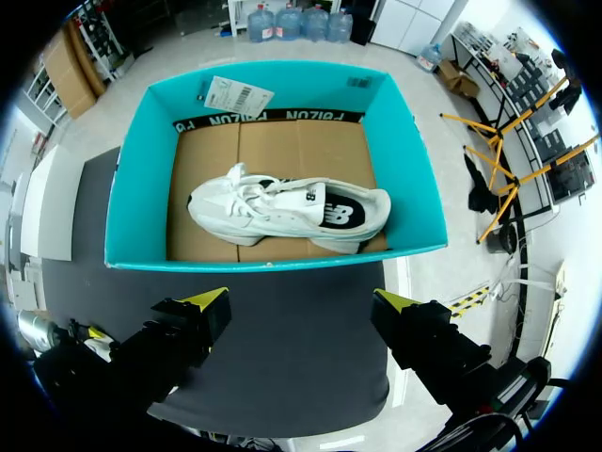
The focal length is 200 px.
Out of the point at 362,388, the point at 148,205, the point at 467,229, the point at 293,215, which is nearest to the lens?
the point at 293,215

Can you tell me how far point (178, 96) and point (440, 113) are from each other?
2.256 meters

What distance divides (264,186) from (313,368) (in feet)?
1.024

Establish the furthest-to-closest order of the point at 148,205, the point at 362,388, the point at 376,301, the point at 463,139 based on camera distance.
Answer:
the point at 463,139 → the point at 362,388 → the point at 148,205 → the point at 376,301

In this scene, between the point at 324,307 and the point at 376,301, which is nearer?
the point at 376,301

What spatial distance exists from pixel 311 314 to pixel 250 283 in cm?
11.1

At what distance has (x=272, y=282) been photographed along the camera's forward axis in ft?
1.009

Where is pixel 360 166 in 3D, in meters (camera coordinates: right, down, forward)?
(0.110, -0.106, 0.356)

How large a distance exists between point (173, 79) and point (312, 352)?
1.662 feet

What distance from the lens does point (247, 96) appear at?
284mm

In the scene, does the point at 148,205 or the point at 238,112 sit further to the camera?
the point at 238,112

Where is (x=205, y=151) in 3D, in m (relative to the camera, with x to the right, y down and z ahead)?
(-0.188, -0.137, 0.336)

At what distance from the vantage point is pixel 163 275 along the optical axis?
290 millimetres

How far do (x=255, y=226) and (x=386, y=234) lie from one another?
221 millimetres

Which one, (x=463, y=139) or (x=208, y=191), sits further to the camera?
(x=463, y=139)

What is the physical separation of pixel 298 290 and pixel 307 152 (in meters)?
0.244

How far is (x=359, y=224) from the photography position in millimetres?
288

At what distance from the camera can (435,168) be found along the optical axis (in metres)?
1.303

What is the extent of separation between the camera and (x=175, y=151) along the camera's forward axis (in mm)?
329

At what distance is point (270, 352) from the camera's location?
0.282 m

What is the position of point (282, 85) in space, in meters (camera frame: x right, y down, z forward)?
(-0.033, -0.223, 0.268)

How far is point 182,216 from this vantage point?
0.308 m

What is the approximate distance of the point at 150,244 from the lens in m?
0.247
